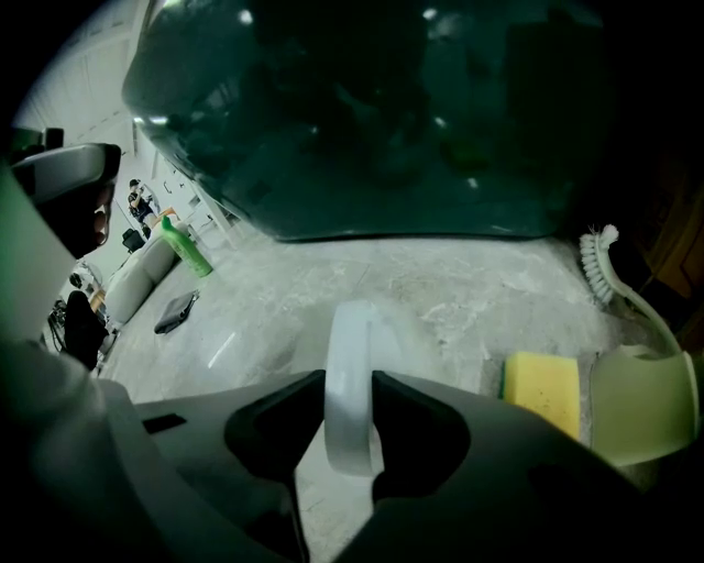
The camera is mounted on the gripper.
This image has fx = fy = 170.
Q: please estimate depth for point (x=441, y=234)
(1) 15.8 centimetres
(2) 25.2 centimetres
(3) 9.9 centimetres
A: (2) 25.2 centimetres
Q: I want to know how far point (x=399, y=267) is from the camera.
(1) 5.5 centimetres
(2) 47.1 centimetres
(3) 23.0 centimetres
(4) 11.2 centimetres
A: (3) 23.0 centimetres
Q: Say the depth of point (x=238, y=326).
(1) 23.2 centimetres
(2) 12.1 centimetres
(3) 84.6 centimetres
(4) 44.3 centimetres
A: (1) 23.2 centimetres
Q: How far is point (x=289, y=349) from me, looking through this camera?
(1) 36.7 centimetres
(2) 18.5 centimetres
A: (2) 18.5 centimetres
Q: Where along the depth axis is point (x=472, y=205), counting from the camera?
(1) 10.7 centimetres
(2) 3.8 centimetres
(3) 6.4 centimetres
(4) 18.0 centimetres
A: (4) 18.0 centimetres
